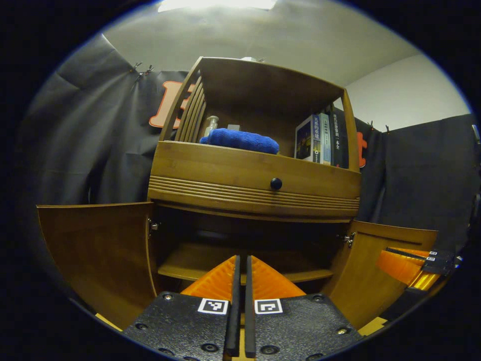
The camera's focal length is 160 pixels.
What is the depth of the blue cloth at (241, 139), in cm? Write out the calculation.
Real size ≈ 17.1 cm
Edges: (209, 135), (279, 145)
Size in pixels = √((279 - 209)² + (145 - 135)²) = 71 px
Depth = focal length · real size / size in pixels = 160 · 17.1 / 71 = 38.5 cm
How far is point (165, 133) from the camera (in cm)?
33.8
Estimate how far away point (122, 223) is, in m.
0.20
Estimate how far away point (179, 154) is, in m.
0.31
